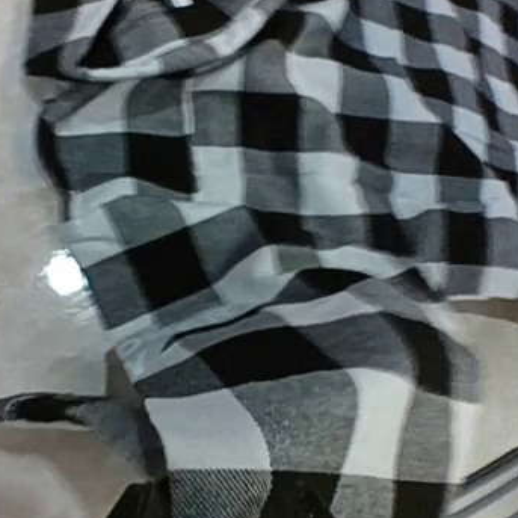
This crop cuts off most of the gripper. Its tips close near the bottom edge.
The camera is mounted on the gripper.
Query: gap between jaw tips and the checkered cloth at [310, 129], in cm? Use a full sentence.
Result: Right now, the checkered cloth at [310, 129] is 26cm from the gripper tips.
